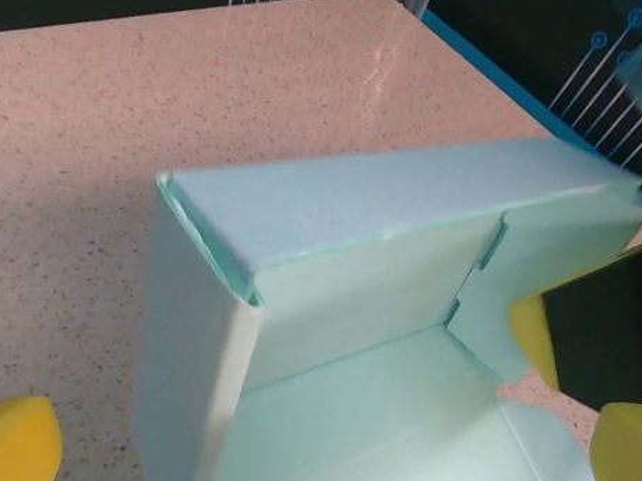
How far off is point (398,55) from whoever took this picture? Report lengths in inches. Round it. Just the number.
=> 25
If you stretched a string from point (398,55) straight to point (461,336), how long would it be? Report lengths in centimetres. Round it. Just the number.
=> 47
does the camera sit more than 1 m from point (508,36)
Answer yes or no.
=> No
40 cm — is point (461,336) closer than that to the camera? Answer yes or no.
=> Yes
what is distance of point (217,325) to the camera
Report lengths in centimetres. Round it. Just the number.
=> 10
